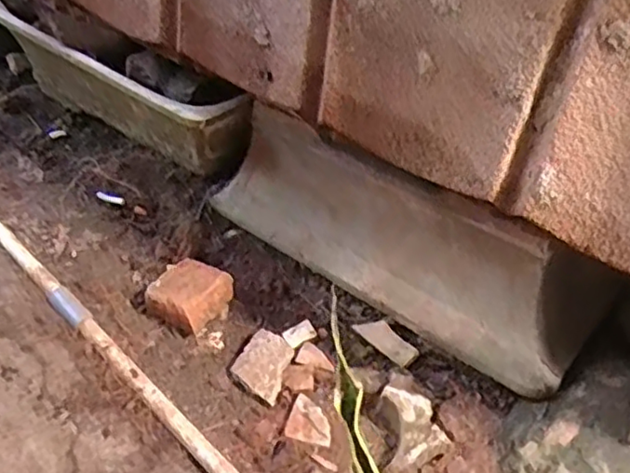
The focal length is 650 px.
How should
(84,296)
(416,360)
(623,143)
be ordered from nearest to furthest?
1. (623,143)
2. (416,360)
3. (84,296)

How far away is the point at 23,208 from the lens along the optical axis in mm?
1074

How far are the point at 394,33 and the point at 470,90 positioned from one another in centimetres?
7.6

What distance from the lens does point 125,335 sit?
82.7 centimetres

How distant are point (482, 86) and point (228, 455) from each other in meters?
0.475

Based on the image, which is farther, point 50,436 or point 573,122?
point 50,436

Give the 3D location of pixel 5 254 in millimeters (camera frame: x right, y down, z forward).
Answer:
(-451, 26, 943)

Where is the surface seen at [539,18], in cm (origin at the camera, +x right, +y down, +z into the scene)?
(15.6, -15.2, 45.0)

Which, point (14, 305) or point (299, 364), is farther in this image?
point (14, 305)

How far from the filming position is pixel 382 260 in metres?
0.835

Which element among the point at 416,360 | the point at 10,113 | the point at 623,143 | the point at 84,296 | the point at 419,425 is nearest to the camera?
the point at 623,143

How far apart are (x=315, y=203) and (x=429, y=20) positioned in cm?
42.1

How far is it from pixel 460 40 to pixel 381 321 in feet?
1.407

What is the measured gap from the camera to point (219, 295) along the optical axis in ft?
2.776

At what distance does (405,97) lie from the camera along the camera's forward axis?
1.793ft

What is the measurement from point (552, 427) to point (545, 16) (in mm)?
432

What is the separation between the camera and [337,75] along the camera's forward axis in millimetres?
565

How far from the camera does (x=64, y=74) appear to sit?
3.785 ft

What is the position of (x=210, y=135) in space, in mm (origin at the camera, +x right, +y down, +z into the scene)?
(-151, -147, 942)

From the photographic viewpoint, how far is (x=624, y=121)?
1.501 feet

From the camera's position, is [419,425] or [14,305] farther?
[14,305]

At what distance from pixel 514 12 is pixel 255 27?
269 mm

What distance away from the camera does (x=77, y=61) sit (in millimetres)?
1018
